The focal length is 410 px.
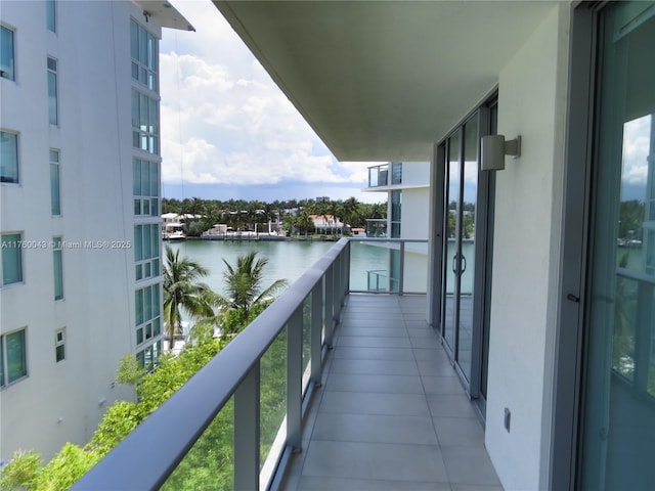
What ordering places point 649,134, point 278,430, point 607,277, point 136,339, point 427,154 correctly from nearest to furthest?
point 649,134
point 607,277
point 278,430
point 427,154
point 136,339

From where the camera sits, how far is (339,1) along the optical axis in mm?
1577

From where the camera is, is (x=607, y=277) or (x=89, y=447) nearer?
(x=607, y=277)

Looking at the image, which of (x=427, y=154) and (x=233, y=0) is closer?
(x=233, y=0)

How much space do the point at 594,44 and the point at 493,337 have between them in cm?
164

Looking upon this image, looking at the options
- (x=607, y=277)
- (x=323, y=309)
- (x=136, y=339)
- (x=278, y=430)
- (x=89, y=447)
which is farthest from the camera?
(x=136, y=339)

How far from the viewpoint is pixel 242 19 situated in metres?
1.75

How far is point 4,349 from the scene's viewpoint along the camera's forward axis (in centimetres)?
1528

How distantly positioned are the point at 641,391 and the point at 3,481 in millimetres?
15725

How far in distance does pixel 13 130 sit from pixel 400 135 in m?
15.4

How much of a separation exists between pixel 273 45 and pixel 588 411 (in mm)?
2116

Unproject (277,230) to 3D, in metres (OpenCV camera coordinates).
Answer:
(-3.70, -1.11, 30.34)

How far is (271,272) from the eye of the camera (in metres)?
21.4

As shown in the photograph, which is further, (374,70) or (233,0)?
(374,70)

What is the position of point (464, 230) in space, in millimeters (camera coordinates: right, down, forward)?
(1246, -135, 3711)

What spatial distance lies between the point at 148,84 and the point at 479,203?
85.4 feet

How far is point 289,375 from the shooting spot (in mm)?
2385

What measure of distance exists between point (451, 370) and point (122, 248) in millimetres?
20796

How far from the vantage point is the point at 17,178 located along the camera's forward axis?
14.8 m

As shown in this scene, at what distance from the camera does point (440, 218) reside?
5387 mm

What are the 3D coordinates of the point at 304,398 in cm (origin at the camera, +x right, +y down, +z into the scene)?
(-17, 115, 306)

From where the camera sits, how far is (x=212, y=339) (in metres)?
18.6

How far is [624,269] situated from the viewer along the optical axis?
1338mm
